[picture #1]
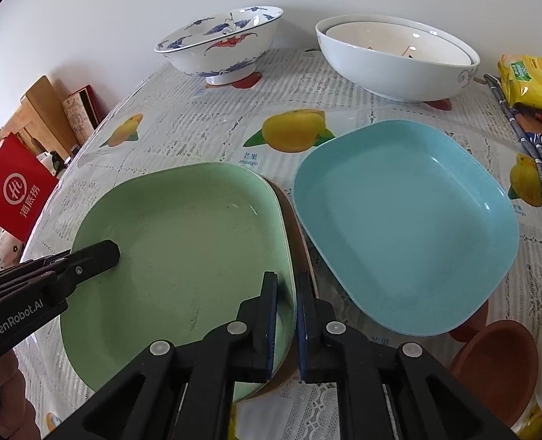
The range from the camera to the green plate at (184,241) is 6.6 in.
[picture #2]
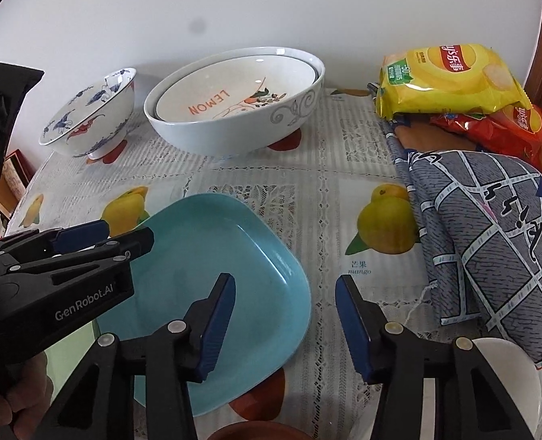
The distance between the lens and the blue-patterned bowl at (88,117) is 8.4 in.
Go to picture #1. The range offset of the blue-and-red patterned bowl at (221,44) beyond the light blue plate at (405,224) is 2.7 in.
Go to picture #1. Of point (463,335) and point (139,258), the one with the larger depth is point (139,258).
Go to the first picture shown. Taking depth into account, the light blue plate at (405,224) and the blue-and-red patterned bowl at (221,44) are 10.0 in apart.
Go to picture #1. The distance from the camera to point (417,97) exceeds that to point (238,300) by 2.0 in.
